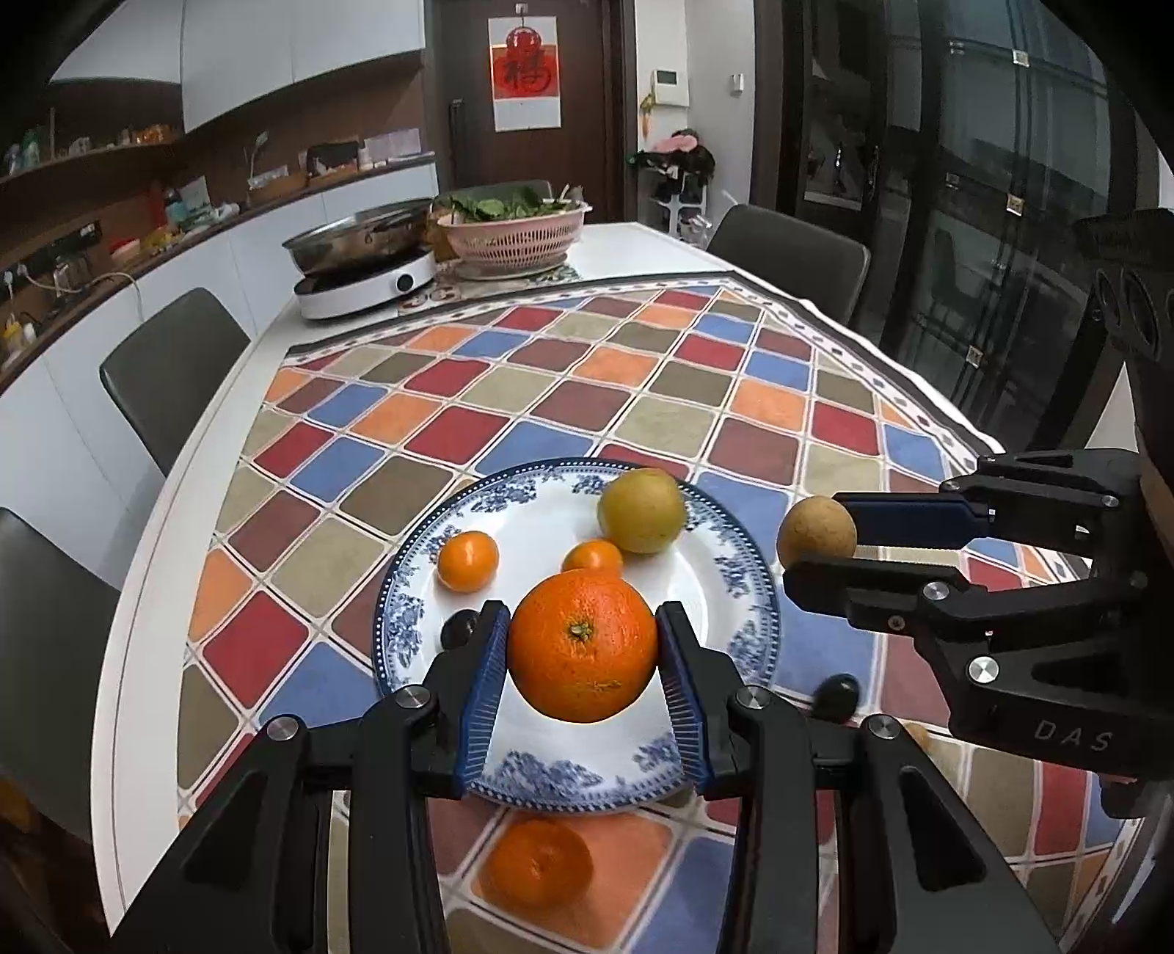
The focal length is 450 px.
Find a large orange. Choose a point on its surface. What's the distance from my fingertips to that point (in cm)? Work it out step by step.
Where the fingertips would meet: at (581, 616), depth ≈ 13.1 cm
Large orange: at (582, 646), depth ≈ 9.6 cm
Ahead = object depth - fingertip depth = 9.6 - 13.1 = -3.5 cm
Right of the fingertips ≈ 0.0 cm
Down from the fingertips ≈ -0.2 cm
Total distance = sqrt(ahead^2 + right^2 + down^2) = sqrt((-3.5)^2 + 0.0^2 + (-0.2)^2) = 3.5 cm
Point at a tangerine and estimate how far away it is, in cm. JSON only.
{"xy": [539, 863], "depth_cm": 12.3}
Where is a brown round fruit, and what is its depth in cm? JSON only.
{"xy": [815, 539], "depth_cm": 11.9}
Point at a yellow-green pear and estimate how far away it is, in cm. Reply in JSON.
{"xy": [642, 509], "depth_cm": 23.5}
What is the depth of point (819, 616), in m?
0.226
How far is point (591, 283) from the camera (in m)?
0.619
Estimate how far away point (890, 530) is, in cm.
12.2
